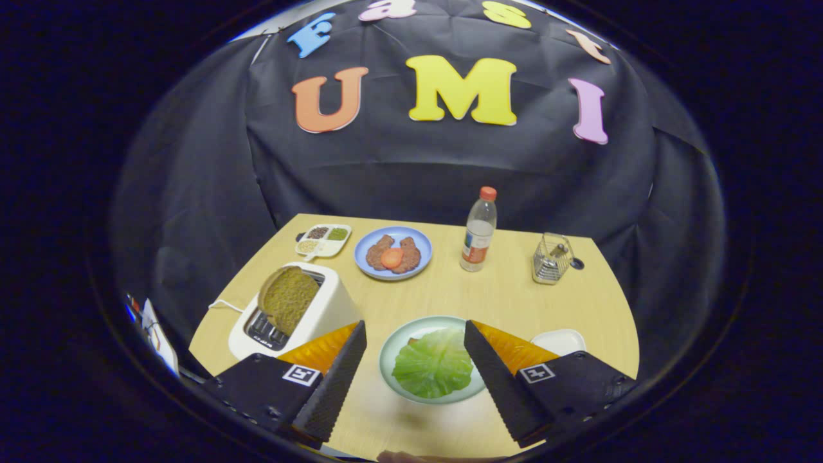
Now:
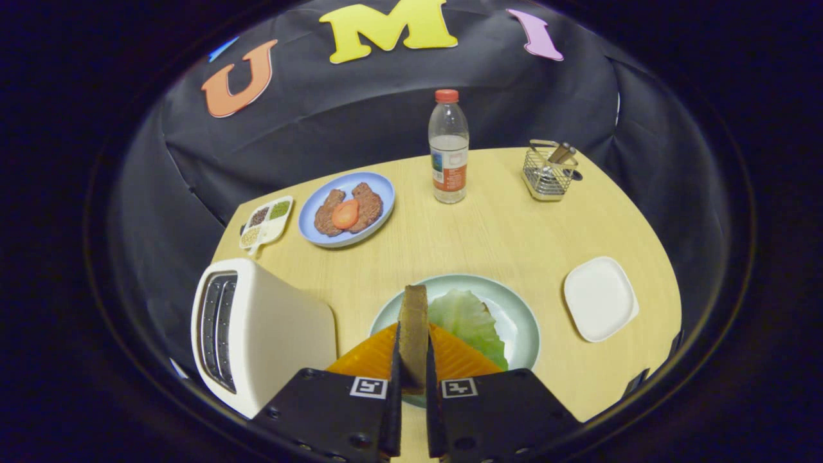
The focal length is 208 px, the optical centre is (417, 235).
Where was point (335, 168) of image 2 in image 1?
[389, 215]
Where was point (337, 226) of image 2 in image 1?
[383, 264]
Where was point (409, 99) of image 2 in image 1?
[463, 173]
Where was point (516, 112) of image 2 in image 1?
[549, 198]
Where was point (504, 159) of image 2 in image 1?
[523, 242]
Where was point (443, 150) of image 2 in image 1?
[474, 234]
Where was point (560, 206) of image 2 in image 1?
[552, 288]
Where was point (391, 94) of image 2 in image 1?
[452, 166]
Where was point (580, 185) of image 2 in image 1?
[578, 274]
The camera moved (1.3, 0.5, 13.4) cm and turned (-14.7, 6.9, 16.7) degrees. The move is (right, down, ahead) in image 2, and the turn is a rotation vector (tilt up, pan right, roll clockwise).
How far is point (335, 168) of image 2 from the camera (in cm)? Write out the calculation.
Same point in image 1: (389, 215)
Lens distortion: too large to triangulate
Depth by eye ≈ 58.6 cm
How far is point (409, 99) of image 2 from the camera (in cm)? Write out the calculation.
Same point in image 1: (463, 173)
Lens distortion: too large to triangulate
Depth by eye ≈ 45.3 cm
